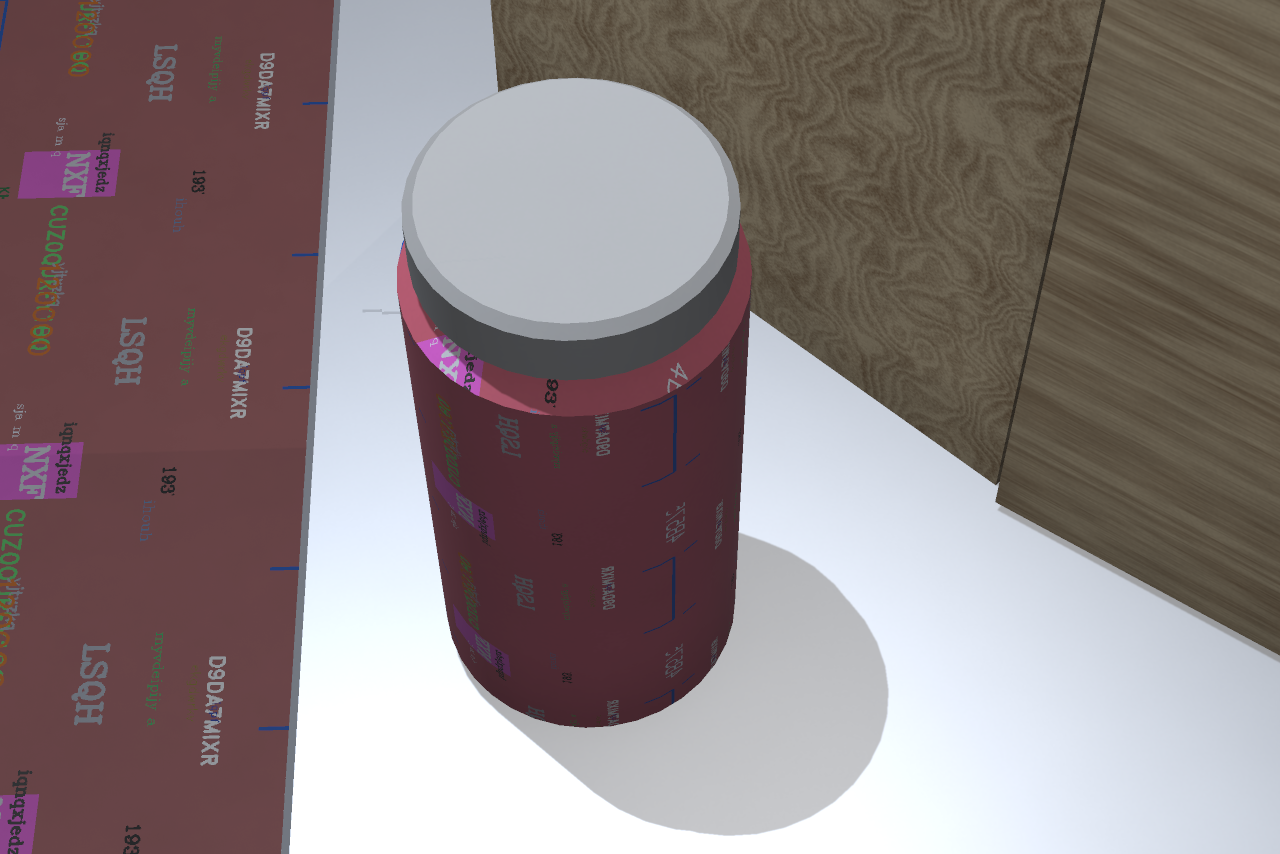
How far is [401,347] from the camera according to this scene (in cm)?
54.9

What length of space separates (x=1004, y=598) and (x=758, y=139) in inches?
4.44

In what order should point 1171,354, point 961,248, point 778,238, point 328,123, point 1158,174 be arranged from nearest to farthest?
point 1158,174
point 1171,354
point 961,248
point 778,238
point 328,123

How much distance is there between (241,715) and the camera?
145.0cm

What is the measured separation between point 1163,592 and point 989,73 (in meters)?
0.134

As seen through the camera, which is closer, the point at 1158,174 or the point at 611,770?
the point at 1158,174

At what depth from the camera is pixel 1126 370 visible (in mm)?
458

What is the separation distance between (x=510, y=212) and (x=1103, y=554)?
0.598ft

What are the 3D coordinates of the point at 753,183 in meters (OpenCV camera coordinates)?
(0.025, -0.054, 0.516)

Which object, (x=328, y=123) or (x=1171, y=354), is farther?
(x=328, y=123)

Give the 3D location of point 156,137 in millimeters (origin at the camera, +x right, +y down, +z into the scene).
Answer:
(-354, -212, 1715)

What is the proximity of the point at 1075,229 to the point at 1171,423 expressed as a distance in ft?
0.164

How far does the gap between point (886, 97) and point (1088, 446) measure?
0.085 meters

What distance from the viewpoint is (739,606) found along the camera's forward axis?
0.509 meters

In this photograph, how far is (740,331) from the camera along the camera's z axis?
404 mm

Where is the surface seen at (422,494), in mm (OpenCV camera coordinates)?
(-49, 15, 526)

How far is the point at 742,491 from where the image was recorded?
20.69 inches

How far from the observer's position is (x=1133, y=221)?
1.397 ft

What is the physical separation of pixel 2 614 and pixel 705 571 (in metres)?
1.121

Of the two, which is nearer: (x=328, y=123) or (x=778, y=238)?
(x=778, y=238)

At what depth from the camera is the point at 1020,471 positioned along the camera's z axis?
1.658 feet

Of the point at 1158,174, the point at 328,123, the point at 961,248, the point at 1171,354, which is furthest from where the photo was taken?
the point at 328,123

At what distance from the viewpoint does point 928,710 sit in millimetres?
494
